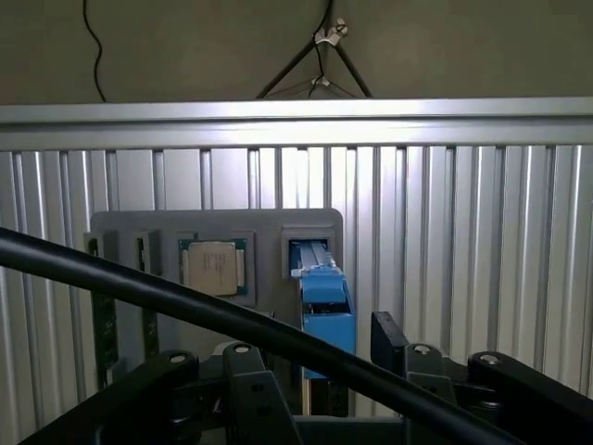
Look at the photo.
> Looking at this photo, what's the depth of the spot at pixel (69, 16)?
~44.4 in
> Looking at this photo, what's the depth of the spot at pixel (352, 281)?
~12.0 in
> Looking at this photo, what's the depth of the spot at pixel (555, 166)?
~11.6 in
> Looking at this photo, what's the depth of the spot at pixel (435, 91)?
~45.4 in
